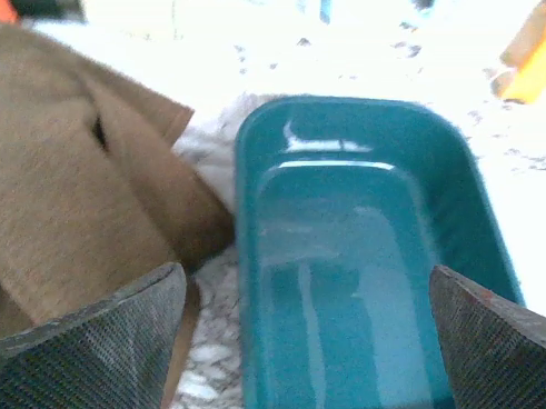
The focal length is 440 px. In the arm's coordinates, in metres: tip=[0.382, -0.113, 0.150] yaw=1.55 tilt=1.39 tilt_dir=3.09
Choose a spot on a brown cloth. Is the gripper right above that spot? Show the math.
Brown cloth: at (77, 198)
Where the gripper would land: (262, 359)
Gap right in the image ~ -0.095 m
Gap up in the image ~ 0.049 m
Image right, in the arm's axes = (cos(yaw), sin(yaw)) = (cos(1.55), sin(1.55)) = (0.021, 1.000)
Image up, in the arm's axes = (-sin(yaw), cos(yaw)) = (-1.000, 0.021)
Move = gap right * image right + gap up * image up = -0.095 * (0.021, 1.000) + 0.049 * (-1.000, 0.021) = (-0.051, -0.094) m
Target = tip + move = (0.382, -0.113) + (-0.051, -0.094) = (0.331, -0.207) m
Length of the move = sqrt((-0.051)**2 + (-0.094)**2) = 0.107 m
Lined up (within 0.02 m)? 0.107 >= 0.02, so no
